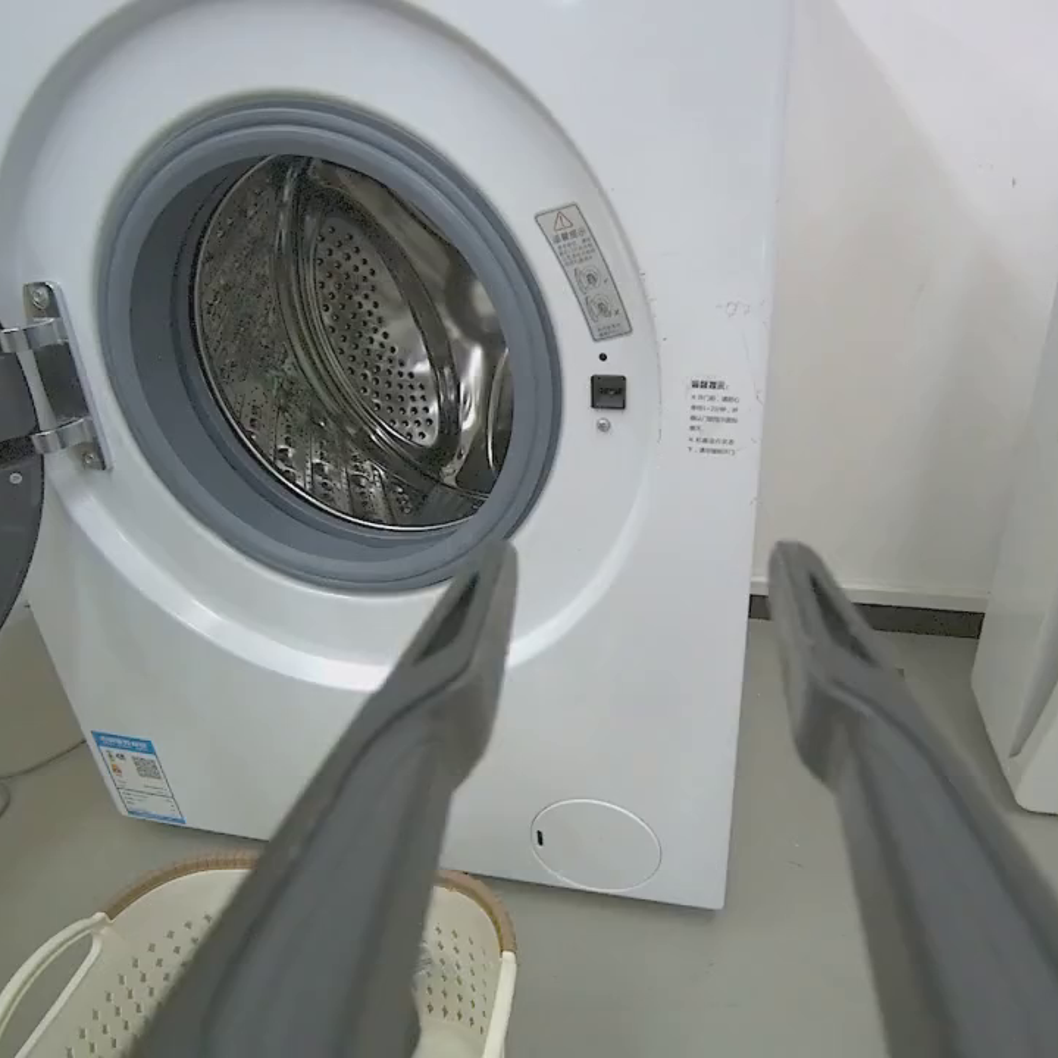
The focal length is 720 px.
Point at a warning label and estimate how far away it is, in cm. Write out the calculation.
Position in the image: (565, 225)
Edge pixels: (556, 209), (617, 337)
Span in pixels = sqrt((617 - 556)^2 + (337 - 209)^2) = 142 px
Actual span ≈ 8.0 cm
Depth = focal length * actual span / span in pixels = 720 * 8.0 / 142 = 40.6 cm
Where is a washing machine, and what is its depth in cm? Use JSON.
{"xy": [276, 313], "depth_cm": 82.6}
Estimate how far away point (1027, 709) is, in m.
0.726
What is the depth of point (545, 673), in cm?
53.8
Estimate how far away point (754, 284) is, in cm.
39.6
